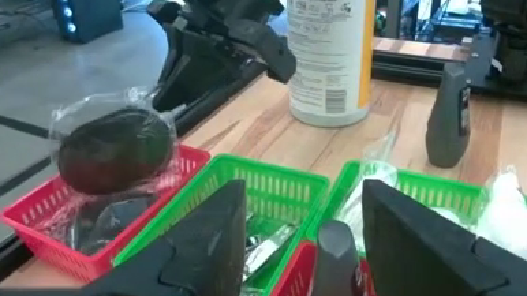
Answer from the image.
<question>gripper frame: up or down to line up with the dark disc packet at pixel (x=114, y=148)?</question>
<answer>down</answer>
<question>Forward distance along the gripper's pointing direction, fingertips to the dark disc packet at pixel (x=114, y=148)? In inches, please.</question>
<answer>9 in</answer>
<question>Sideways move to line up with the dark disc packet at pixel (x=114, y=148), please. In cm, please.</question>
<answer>14 cm to the left</answer>
